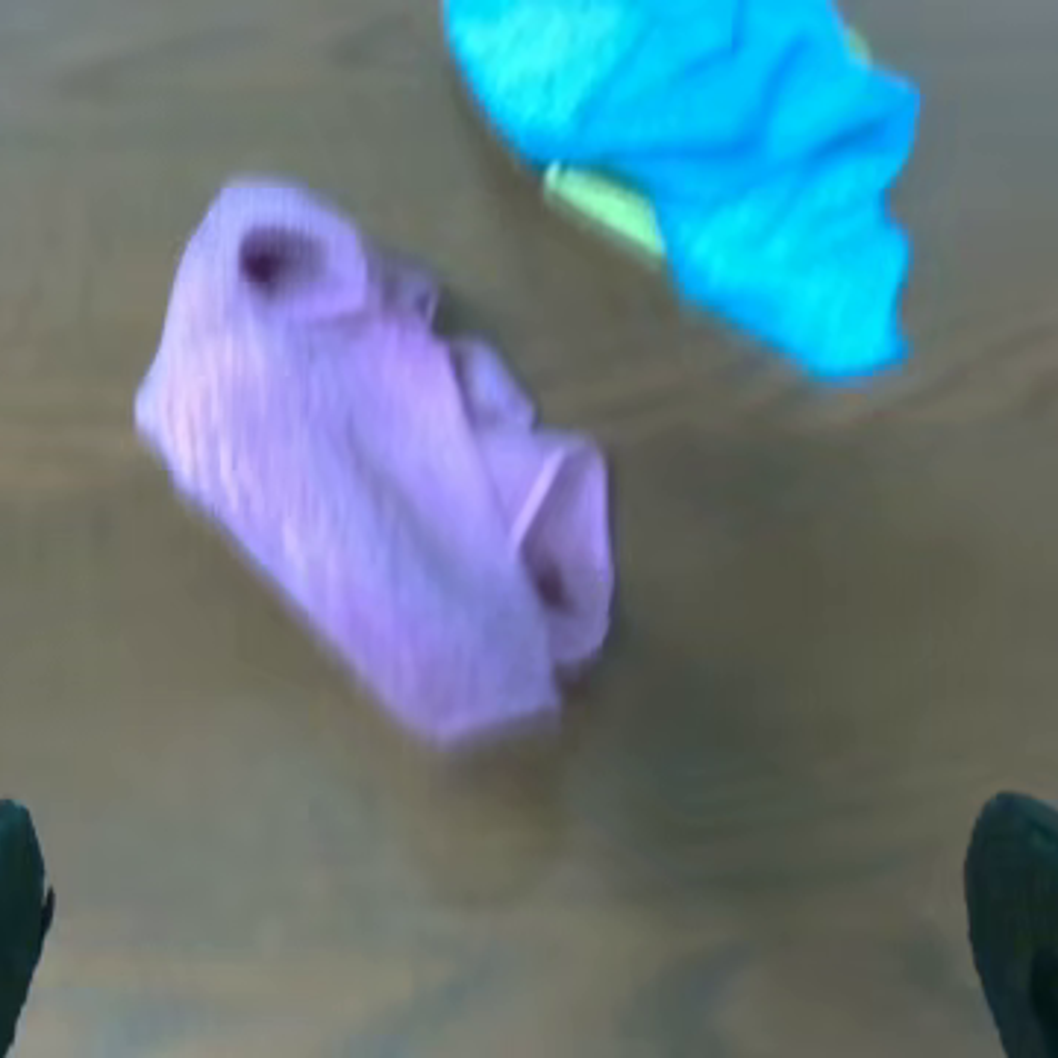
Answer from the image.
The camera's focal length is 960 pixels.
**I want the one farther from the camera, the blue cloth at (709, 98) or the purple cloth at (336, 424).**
The blue cloth, it's more distant.

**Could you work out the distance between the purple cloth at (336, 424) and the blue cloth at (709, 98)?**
About 0.206 metres apart.

